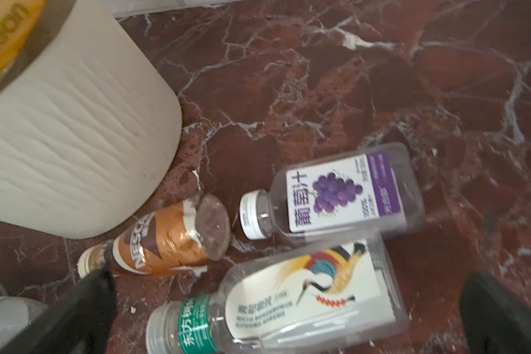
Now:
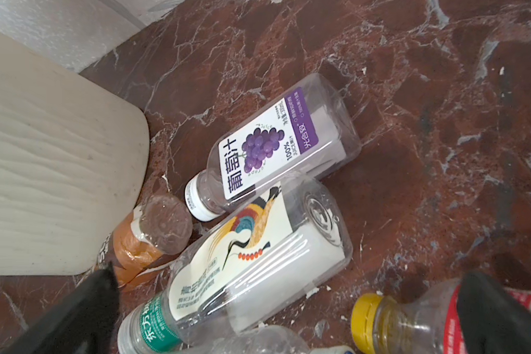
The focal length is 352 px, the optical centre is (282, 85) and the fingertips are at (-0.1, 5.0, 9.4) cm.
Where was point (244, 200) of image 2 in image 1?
[317, 241]
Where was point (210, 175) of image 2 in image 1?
[274, 200]
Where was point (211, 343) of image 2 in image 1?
out of view
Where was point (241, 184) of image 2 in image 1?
[309, 221]
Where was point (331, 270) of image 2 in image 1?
[382, 330]
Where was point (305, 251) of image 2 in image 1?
[385, 316]
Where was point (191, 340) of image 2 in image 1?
out of view
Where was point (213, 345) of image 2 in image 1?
out of view
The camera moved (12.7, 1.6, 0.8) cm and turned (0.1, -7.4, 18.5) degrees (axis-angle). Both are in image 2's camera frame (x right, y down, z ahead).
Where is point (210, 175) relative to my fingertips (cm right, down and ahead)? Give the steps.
Match in image 1: (274, 200)
Lens distortion: small
With the camera's turn undone = (274, 200) rotated by (-0.1, 7.4, -18.5) degrees = (356, 191)
Parallax in x = 356 - 210 = 146 px
Pixels from centre = 356 - 282 = 74 px
Depth = (focal length * move right - pixels from centre * move ahead) / parallax = (352 * 12.7 - 74 * 0.8) / 146 = (4470.4 - 59.2) / 146 = 4411.2 / 146 = 30.2 cm
Right of the camera: about -6.2 cm
Down from the camera: about 7.2 cm
Offset = (right, down, depth) - fingertips = (-6.2, 7.2, 30.2) - (-0.1, 5.0, 9.4) = (-6.1, 2.2, 20.8) cm
If I closed now, would that point be between the fingertips? no
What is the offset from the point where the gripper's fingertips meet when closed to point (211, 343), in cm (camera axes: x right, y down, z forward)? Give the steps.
Match in image 1: out of view, so can't triangulate
Estimated depth: about 24.2 cm
Right of the camera: about -4.9 cm
Down from the camera: about 16.6 cm
Offset = (right, down, depth) - fingertips = (-4.9, 16.6, 24.2) - (-0.1, 5.0, 9.4) = (-4.8, 11.6, 14.8) cm
If I closed now, would that point be between the fingertips? no
